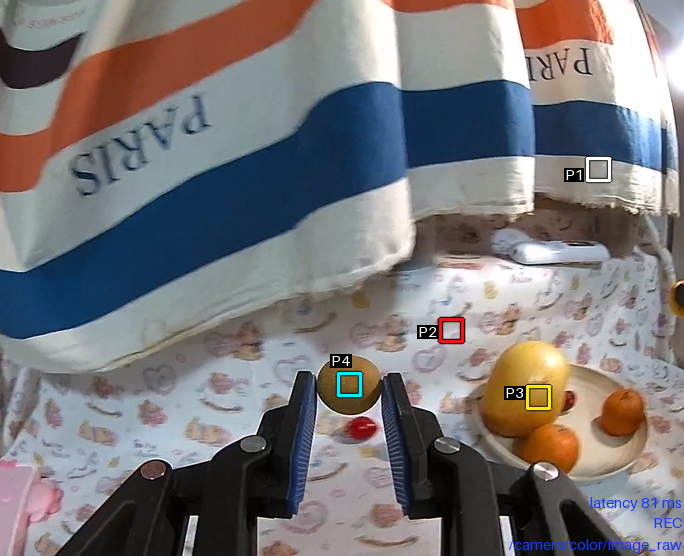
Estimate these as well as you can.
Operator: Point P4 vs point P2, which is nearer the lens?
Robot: Point P4
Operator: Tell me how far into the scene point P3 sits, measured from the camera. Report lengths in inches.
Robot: 8.8 inches
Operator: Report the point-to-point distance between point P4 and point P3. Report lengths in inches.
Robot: 7.8 inches
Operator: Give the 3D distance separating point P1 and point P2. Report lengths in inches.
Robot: 9.6 inches
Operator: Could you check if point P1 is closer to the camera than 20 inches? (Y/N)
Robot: Y
